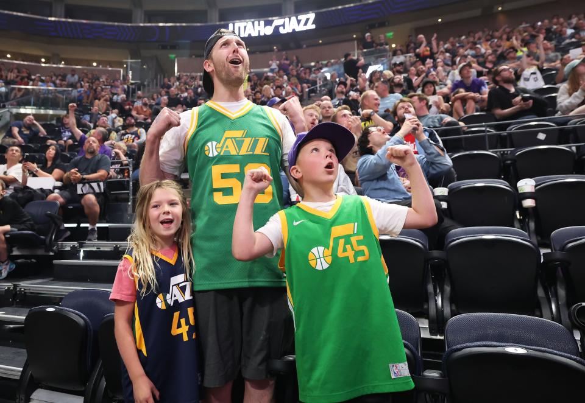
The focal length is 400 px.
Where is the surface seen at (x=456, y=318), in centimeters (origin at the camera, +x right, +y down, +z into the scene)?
(74, 53, 183)

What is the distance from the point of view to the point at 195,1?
2219 cm

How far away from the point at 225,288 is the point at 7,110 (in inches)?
527

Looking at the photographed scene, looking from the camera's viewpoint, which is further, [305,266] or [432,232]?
[432,232]

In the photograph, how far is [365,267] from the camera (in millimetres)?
1420

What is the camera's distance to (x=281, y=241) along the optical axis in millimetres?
1499

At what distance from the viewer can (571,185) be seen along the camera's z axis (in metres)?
3.07

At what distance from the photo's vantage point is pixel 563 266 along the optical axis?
225cm

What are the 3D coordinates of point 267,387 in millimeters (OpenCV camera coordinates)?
(-92, 694, 1503)

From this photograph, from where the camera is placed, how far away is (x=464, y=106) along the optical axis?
22.1 ft

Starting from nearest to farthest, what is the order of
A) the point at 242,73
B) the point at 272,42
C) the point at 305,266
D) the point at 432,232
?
the point at 305,266, the point at 242,73, the point at 432,232, the point at 272,42

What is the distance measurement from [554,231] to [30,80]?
18904mm

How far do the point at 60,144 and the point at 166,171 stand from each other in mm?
9077

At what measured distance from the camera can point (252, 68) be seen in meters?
20.9

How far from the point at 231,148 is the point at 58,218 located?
12.8 ft

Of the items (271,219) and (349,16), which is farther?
(349,16)

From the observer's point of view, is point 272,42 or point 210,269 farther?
point 272,42

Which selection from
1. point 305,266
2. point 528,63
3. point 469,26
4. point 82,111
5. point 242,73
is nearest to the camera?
point 305,266

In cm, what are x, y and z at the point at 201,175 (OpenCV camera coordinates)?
(-37, -11, 164)

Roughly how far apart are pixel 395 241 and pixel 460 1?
17.9 meters

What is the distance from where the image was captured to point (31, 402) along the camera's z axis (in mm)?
2506

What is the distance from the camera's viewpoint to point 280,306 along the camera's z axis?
1.56m

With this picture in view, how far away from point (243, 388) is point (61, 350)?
1.33 m
